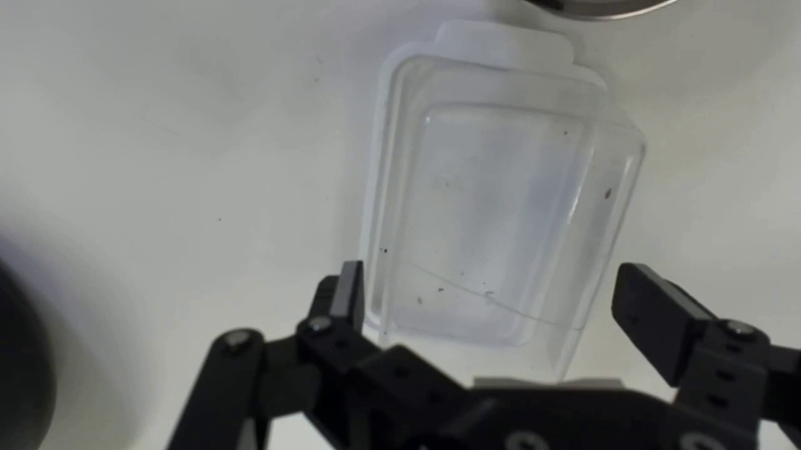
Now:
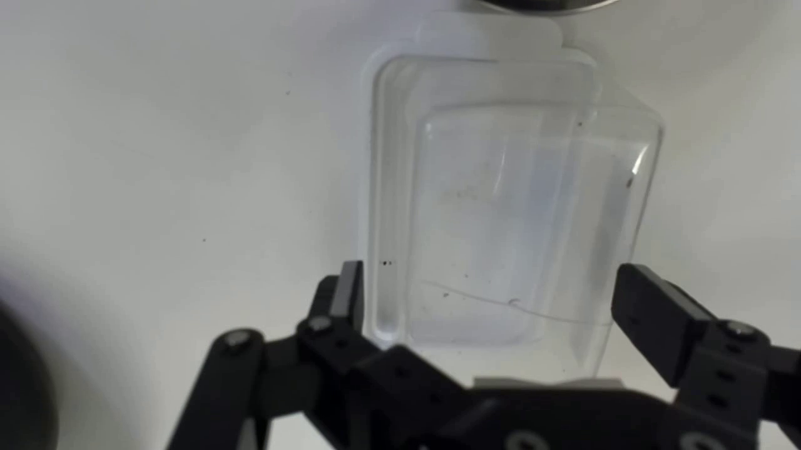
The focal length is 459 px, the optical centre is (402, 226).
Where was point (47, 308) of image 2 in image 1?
[54, 278]
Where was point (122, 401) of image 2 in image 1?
[121, 377]
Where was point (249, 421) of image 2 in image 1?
on the gripper
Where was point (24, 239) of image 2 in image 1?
[38, 207]
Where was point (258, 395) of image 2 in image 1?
on the gripper
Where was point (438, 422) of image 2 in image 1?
on the gripper
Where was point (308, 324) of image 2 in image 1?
on the gripper
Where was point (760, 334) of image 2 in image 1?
on the gripper
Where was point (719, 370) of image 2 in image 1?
on the gripper
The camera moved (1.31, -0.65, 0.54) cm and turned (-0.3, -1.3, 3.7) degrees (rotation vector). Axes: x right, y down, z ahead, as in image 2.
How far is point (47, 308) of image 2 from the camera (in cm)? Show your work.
In image 1: (54, 278)
Lens distortion: small
Without the rotation = (54, 278) rotated by (0.3, 1.3, -3.7) degrees = (74, 296)
Parallax in x = 74 - 47 = 27 px
Pixels from centre = 74 - 402 = -328 px
Depth = (focal length * move right - pixels from centre * move ahead) / parallax = (459 * 1.31 - (-328) * 0.54) / 27 = (601.29 - (-177.12)) / 27 = 778.41 / 27 = 28.8 cm
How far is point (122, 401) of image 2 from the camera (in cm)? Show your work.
In image 1: (121, 377)
Lens distortion: small
Without the rotation = (121, 377) rotated by (0.3, 1.3, -3.7) degrees = (146, 390)
Parallax in x = 146 - 122 = 24 px
Pixels from centre = 146 - 402 = -256 px
Depth = (focal length * move right - pixels from centre * move ahead) / parallax = (459 * 1.31 - (-256) * 0.54) / 24 = (601.29 - (-138.24)) / 24 = 739.53 / 24 = 30.8 cm
